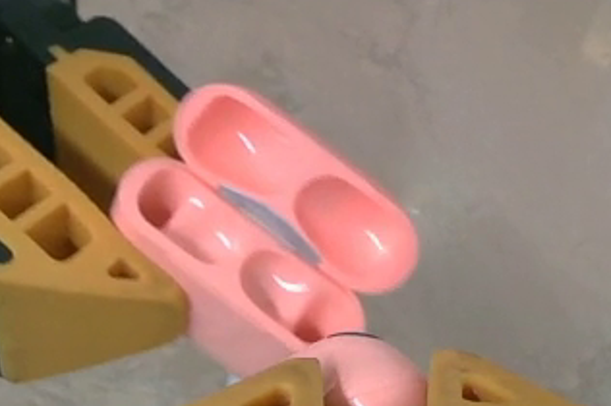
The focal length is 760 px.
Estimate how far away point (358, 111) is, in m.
0.575
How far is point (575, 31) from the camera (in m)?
0.683
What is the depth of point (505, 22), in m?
0.681
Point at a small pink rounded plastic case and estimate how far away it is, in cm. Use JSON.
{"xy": [269, 231], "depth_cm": 16.4}
